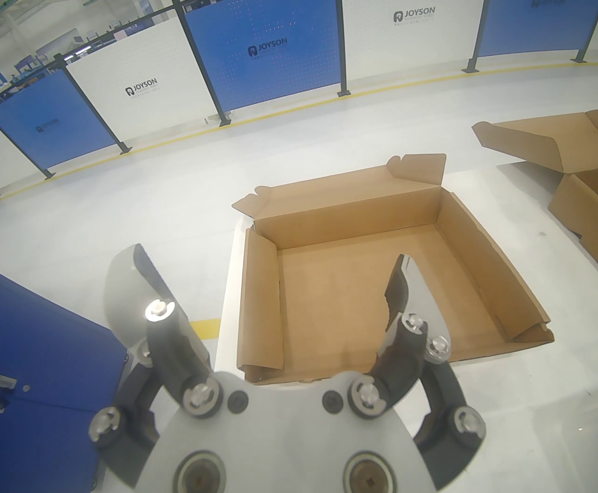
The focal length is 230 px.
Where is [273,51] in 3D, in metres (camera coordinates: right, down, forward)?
(-0.251, -1.935, 2.145)

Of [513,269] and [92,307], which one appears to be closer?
[513,269]

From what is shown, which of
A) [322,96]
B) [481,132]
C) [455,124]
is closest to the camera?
[481,132]

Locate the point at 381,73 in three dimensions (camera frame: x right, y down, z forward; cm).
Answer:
(90.5, -189.3, 241.9)

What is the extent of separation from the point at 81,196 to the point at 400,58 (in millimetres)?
3776

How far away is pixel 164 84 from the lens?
2.23 m

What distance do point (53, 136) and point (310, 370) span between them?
4003 mm

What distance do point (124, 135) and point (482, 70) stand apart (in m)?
4.24

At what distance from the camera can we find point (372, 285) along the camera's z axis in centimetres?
33.9

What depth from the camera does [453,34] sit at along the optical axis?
6.924 ft

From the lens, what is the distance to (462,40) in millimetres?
2149

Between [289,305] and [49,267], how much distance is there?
95.62 inches

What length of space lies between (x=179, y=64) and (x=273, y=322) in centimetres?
291.3

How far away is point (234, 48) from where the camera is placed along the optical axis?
6.831 ft

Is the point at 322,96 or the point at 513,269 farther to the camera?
the point at 322,96

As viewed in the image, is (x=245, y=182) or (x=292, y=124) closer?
(x=245, y=182)

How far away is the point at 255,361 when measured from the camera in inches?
9.54

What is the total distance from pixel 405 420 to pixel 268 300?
0.21 m

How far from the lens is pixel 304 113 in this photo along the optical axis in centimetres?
243.8

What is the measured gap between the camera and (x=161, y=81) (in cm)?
221.2

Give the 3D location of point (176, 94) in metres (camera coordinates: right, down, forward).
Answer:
(-1.350, -1.683, 2.338)

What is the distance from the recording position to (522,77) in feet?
7.08

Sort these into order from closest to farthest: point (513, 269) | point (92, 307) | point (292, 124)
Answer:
point (513, 269), point (92, 307), point (292, 124)
